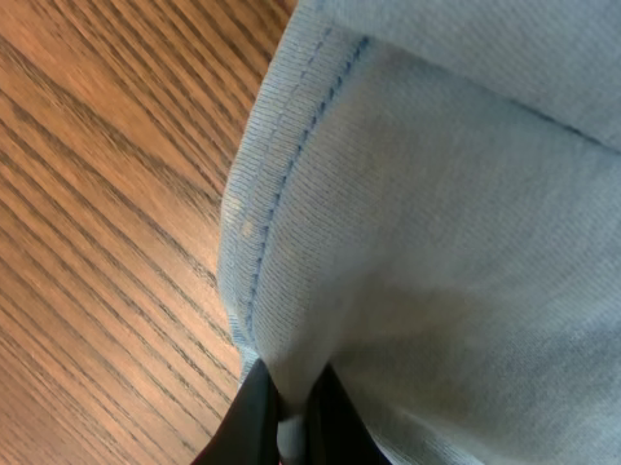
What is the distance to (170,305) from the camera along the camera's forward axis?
4.03 inches

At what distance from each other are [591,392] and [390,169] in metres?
0.06

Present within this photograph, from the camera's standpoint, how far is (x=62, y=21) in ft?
0.28

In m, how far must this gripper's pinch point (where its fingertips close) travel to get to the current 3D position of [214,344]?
0.02

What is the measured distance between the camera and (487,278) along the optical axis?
0.08 meters

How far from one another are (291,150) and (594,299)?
6.1 centimetres

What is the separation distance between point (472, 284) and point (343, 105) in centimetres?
4.1

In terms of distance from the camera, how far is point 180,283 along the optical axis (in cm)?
10.0

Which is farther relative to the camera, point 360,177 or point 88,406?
point 88,406

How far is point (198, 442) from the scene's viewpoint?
11.4 centimetres

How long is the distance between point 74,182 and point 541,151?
0.324ft

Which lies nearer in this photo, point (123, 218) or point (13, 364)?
point (123, 218)

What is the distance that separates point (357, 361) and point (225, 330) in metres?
0.03

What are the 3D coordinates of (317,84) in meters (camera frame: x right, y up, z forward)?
(0.001, 0.026, 0.074)

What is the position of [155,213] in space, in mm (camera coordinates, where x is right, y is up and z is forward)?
(-36, 4, 96)

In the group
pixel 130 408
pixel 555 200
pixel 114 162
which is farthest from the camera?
pixel 130 408

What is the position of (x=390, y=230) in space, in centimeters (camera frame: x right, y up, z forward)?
(1.5, 0.0, 7.9)

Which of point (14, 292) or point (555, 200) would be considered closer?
point (555, 200)

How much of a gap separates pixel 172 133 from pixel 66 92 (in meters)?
0.03

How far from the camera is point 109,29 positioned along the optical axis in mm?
85

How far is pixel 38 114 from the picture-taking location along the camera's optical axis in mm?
95

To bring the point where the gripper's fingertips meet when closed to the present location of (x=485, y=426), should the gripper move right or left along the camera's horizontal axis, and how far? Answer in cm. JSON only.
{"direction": "right", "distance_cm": 4.1}

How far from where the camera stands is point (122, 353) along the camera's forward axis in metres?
0.11

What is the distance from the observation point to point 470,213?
76 millimetres

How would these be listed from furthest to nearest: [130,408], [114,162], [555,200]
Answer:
[130,408] → [114,162] → [555,200]

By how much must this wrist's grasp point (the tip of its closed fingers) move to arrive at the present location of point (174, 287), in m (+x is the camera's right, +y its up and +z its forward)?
(-0.030, 0.021, 0.005)

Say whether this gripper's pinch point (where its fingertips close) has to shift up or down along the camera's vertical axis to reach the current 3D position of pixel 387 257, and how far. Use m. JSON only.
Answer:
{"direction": "up", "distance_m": 0.029}
